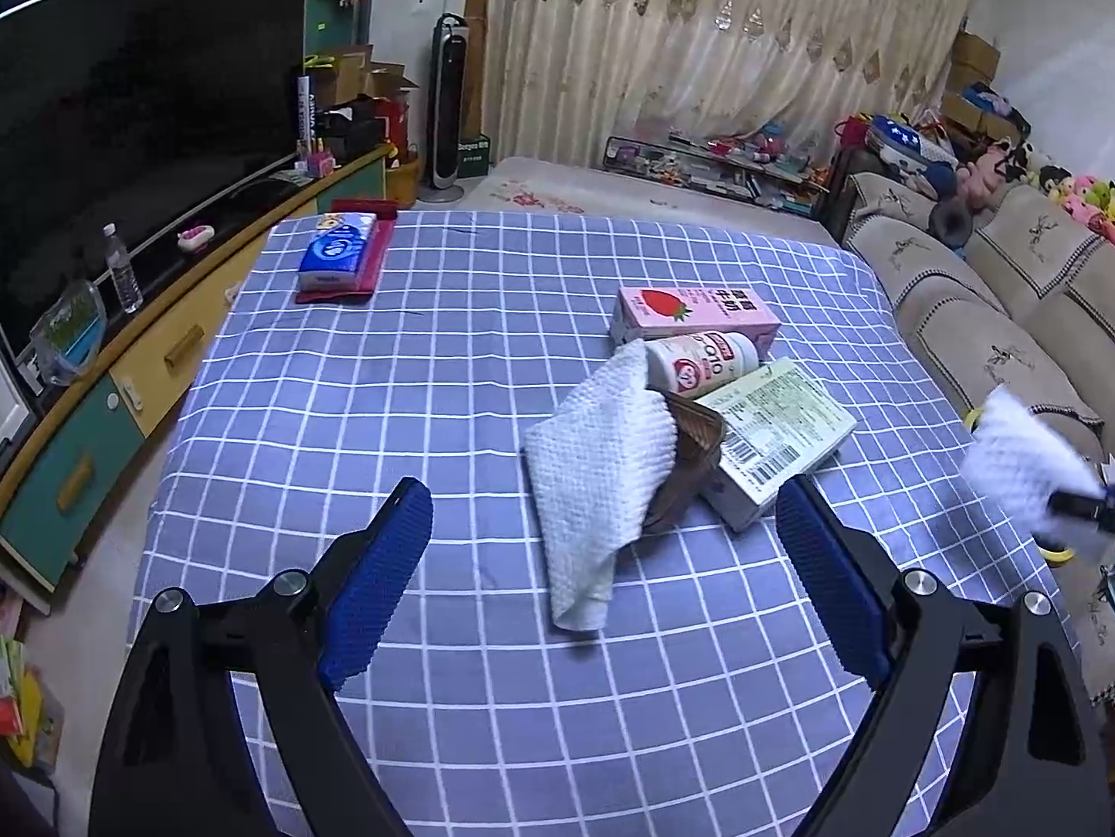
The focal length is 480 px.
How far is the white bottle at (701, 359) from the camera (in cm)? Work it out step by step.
Physical span ~ 3.7 cm
Edges: (698, 333), (707, 393)
Span in pixels = sqrt((707 - 698)**2 + (393 - 333)**2) = 61 px
Distance from the camera = focal length * physical span / span in pixels = 480 * 3.7 / 61 = 29.1 cm
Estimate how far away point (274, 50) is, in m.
1.15
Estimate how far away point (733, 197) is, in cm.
234.1
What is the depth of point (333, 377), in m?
0.27
